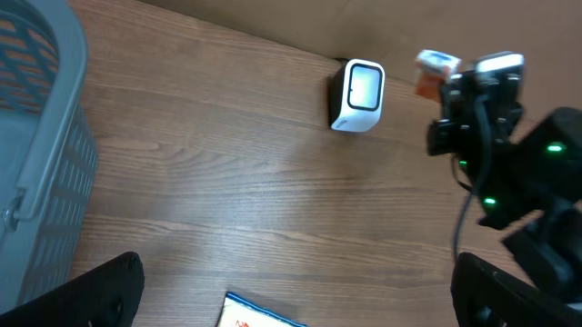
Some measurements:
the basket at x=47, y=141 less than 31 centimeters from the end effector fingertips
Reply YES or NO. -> YES
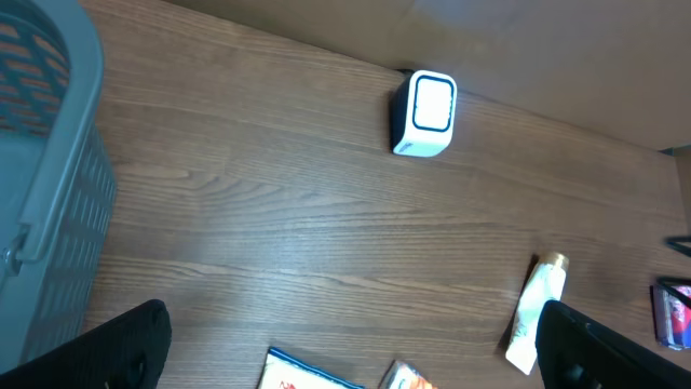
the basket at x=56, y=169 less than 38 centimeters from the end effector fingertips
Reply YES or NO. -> YES
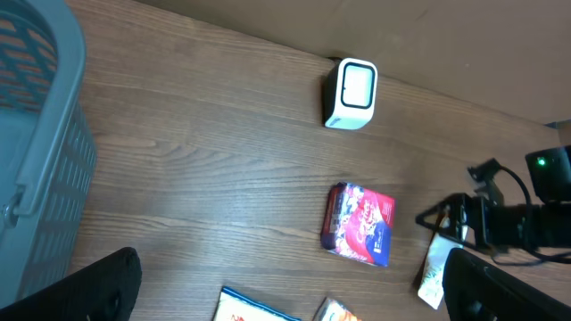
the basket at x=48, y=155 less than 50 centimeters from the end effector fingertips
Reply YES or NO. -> YES
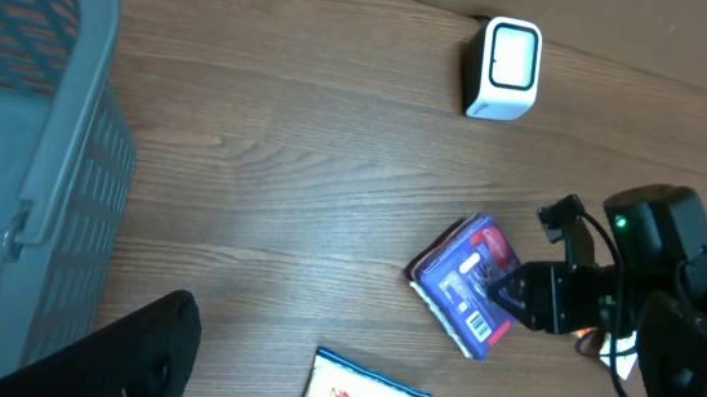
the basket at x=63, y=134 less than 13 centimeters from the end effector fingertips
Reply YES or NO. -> NO
